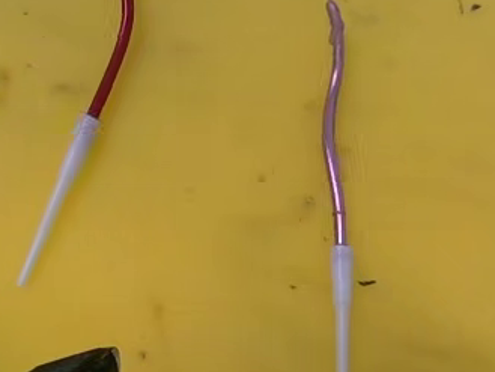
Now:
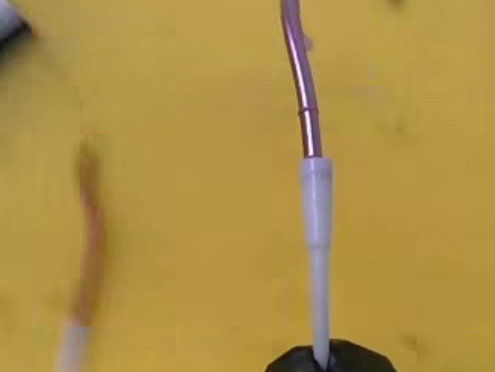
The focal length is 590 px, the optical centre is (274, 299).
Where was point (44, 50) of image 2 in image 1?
out of view
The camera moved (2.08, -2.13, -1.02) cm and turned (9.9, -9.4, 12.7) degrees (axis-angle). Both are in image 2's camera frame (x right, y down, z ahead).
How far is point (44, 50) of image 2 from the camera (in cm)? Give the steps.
Same point in image 1: out of view, so can't triangulate
Depth ~ 20.1 cm
